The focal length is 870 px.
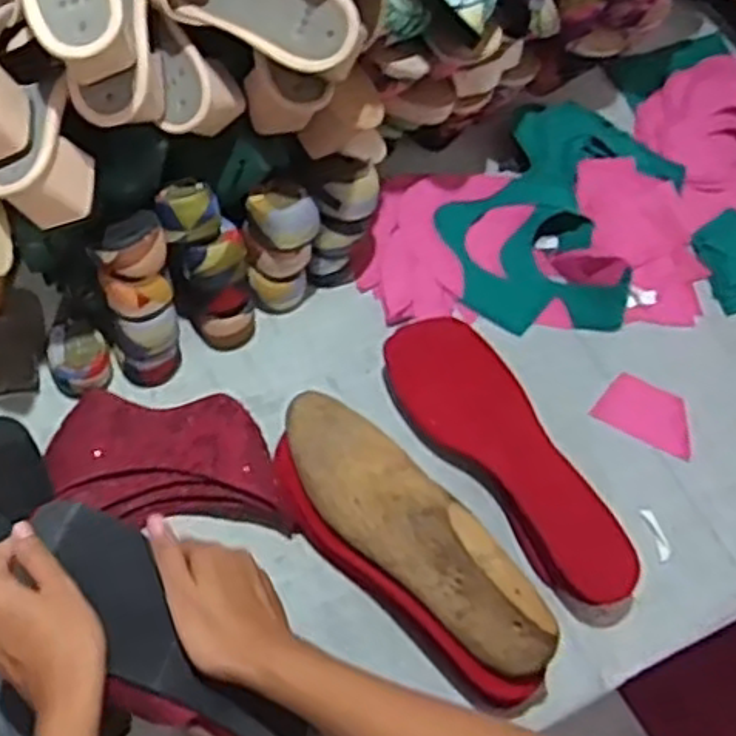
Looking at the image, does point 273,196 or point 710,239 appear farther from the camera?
point 710,239

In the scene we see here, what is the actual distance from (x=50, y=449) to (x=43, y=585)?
175 mm

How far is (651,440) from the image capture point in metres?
0.785

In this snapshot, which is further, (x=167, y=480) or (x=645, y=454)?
(x=645, y=454)

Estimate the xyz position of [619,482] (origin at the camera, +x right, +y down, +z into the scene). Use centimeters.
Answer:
(19.3, 8.7, 75.9)

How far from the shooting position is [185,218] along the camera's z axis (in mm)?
646

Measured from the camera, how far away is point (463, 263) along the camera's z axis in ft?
2.676

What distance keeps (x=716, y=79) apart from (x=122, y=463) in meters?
0.713

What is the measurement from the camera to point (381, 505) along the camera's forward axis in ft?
2.085

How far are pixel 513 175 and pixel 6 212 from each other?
48.8cm

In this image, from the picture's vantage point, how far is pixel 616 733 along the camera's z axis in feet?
4.664

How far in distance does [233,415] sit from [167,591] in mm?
187

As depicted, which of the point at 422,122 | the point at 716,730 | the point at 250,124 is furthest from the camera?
the point at 716,730

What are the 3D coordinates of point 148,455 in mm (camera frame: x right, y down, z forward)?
(-172, 68, 669)

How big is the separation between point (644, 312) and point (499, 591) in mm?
346

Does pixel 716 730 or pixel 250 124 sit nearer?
pixel 250 124

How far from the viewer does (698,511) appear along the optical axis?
770mm

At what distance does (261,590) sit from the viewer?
0.556 metres

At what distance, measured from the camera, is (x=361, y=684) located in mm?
481

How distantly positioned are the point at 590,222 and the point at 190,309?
0.361 m

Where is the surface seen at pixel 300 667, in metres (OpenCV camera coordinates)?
(-0.041, 0.161, 0.497)

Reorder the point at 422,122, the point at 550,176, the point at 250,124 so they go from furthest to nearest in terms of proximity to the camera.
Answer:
the point at 550,176 → the point at 422,122 → the point at 250,124

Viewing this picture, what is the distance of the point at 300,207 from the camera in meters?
0.688
